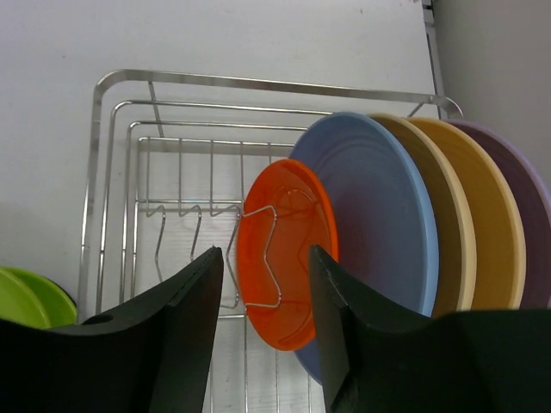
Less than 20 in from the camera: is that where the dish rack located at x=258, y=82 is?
yes
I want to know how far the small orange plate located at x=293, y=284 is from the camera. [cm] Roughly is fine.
28 cm or so.
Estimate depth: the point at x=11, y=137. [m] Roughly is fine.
0.32 m, roughly.
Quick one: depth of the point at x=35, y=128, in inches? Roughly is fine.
The point at x=35, y=128 sits about 13 in away.
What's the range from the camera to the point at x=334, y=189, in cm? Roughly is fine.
I'd estimate 27 cm.
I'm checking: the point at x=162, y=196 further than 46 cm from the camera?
no
